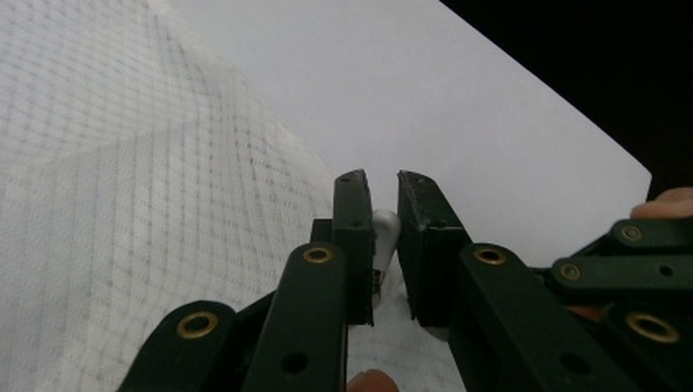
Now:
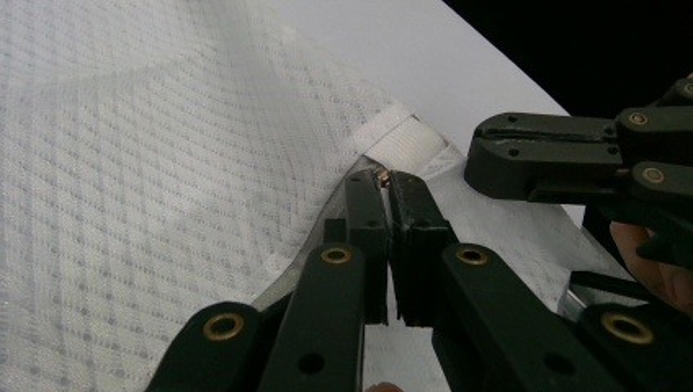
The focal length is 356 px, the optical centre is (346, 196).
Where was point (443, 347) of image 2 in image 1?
on the gripper
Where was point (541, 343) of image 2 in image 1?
on the gripper
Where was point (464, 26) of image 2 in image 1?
[489, 50]
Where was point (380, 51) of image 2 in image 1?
[388, 93]
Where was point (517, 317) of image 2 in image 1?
on the gripper
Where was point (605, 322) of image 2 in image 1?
on the gripper
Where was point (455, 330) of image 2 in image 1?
on the gripper
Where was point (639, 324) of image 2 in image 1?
on the gripper
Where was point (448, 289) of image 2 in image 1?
on the gripper
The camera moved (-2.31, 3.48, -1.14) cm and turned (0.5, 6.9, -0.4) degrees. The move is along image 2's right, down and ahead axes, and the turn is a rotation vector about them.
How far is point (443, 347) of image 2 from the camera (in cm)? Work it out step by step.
Match in image 1: it moves with the camera, so can't triangulate
Estimated depth ≈ 7.3 cm
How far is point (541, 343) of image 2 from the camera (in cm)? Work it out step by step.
Match in image 1: it moves with the camera, so can't triangulate
Estimated depth ≈ 4.9 cm
